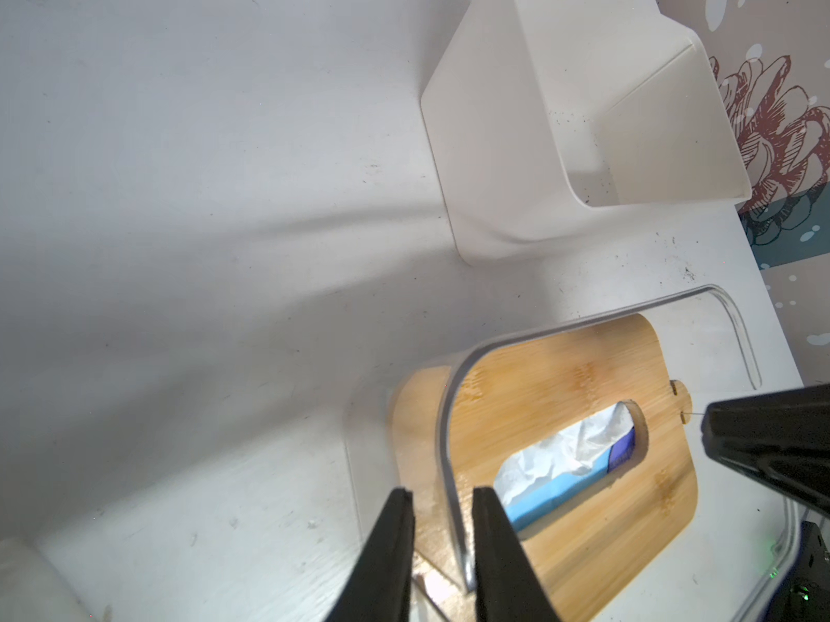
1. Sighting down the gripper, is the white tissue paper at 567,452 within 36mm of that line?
No
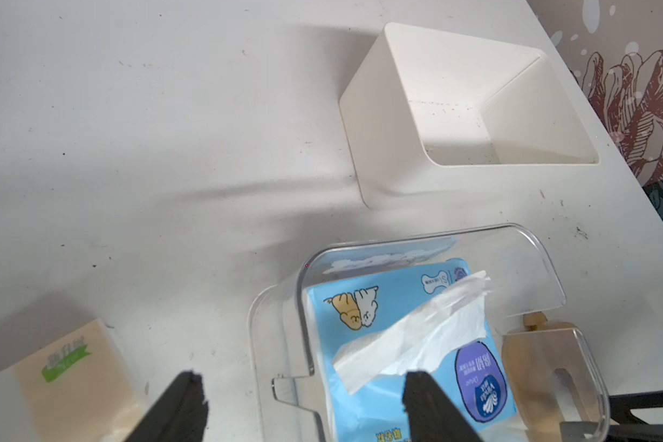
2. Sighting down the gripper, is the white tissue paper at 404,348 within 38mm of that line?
No
